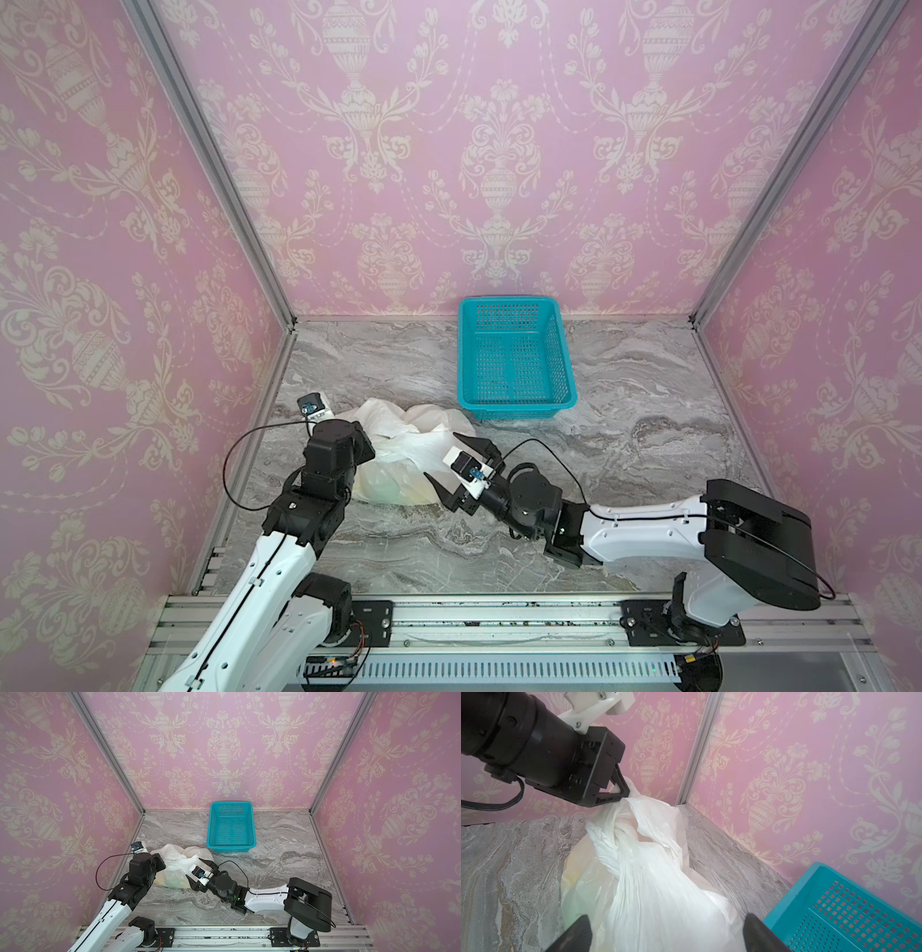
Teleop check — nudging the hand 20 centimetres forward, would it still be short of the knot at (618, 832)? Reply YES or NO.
NO
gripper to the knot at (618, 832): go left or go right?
Left
